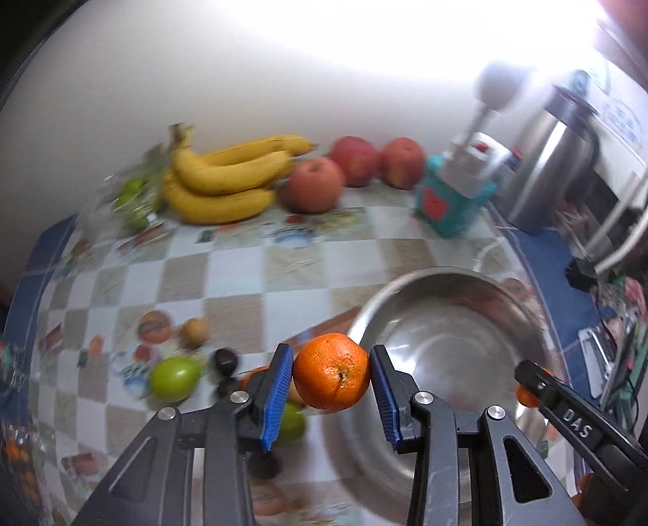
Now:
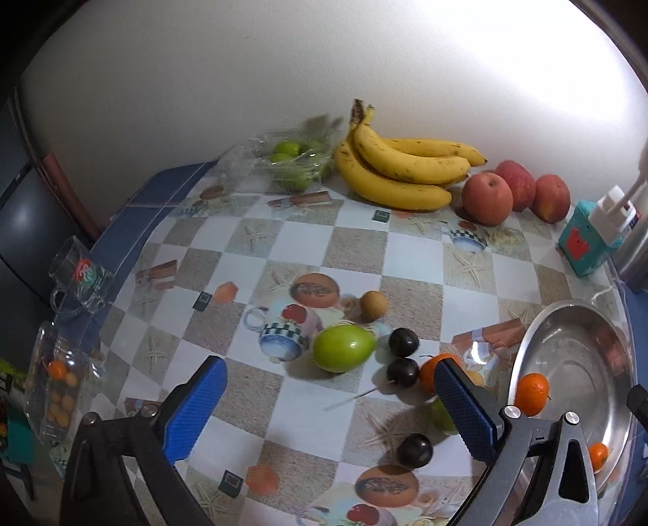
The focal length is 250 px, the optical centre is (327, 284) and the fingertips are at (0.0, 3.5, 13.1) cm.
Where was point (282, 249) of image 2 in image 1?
[129, 293]
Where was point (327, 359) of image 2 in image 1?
[159, 391]
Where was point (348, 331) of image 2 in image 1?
[174, 362]
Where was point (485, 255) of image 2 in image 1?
[315, 247]
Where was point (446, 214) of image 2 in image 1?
[273, 214]
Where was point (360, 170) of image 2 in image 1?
[183, 195]
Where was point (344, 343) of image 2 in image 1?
[170, 374]
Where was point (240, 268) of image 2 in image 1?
[102, 320]
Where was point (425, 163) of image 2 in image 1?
[237, 170]
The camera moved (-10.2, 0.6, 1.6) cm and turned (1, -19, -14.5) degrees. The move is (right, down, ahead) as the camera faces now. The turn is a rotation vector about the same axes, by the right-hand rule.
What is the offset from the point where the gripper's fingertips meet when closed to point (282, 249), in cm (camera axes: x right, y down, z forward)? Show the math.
Same point in image 1: (129, 293)
Lens distortion: too large to triangulate
Depth by eye ~ 29.2 cm
Right of the camera ~ -5.4 cm
Down from the camera ~ -4.2 cm
Offset = (right, down, depth) - fingertips = (-5.4, -4.2, 29.2) - (0.0, 3.5, 13.1) = (-5.4, -7.7, 16.1) cm
Between the fingers? no
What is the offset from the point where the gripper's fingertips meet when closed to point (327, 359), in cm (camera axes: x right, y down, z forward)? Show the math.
Same point in image 1: (159, 391)
Lens distortion: too large to triangulate
Depth by eye ~ 18.9 cm
Right of the camera ~ -0.1 cm
Down from the camera ~ 5.8 cm
Offset = (right, down, depth) - fingertips = (-0.1, 5.8, 18.9) - (0.0, 3.5, 13.1) = (-0.1, 2.3, 5.8) cm
Between the fingers? no
